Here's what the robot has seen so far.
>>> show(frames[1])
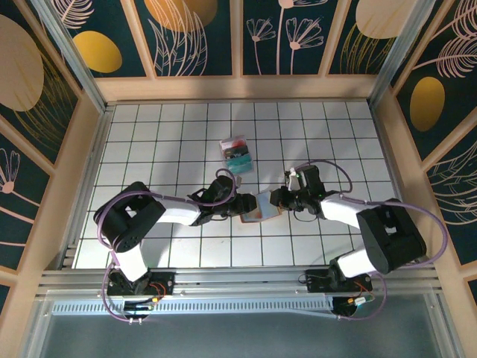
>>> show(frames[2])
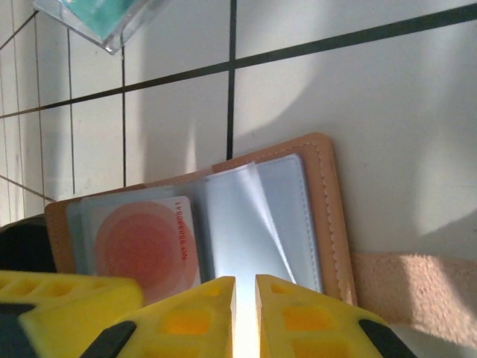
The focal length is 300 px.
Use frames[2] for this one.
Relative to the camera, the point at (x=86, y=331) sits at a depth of 10.5 cm.
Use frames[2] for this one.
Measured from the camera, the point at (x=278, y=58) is 11.2 cm away.
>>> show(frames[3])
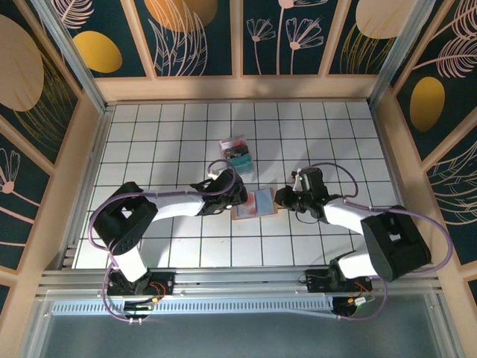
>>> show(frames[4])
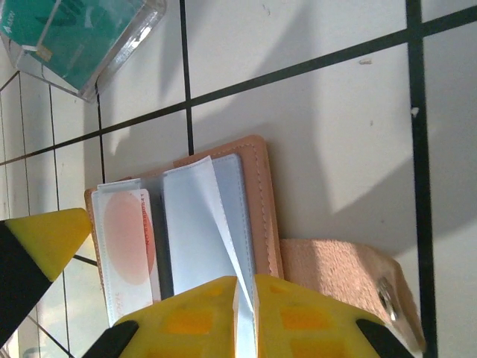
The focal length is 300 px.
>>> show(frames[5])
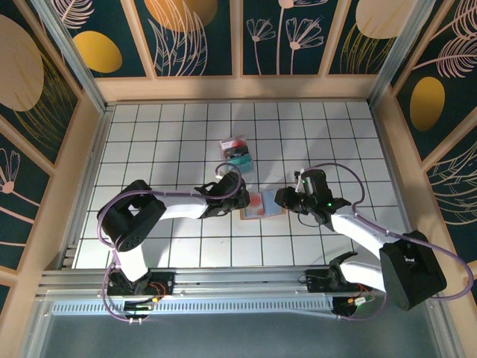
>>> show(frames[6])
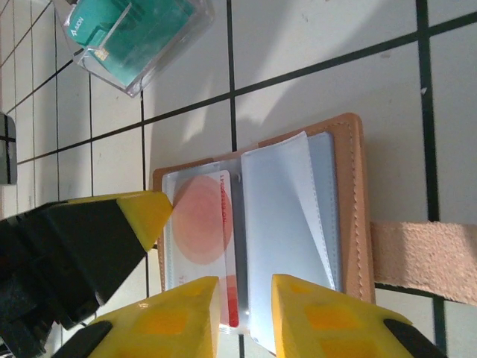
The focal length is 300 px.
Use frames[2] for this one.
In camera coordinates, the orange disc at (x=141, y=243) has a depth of 13.9 cm.
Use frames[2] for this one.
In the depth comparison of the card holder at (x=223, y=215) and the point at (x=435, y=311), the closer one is the point at (x=435, y=311).
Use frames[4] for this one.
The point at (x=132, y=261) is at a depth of 16.5 cm.
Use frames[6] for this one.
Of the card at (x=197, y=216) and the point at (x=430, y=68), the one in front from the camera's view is the point at (x=430, y=68).
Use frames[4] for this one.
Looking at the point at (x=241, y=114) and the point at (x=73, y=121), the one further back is the point at (x=73, y=121).
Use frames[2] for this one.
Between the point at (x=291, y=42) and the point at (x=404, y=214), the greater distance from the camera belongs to the point at (x=291, y=42).
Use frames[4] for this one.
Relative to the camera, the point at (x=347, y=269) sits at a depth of 9.8 cm.
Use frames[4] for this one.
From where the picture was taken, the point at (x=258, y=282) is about 8.3 cm away.
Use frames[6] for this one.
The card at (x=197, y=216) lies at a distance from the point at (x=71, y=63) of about 28.7 cm.
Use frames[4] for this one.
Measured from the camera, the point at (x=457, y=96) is 7.7 cm away.
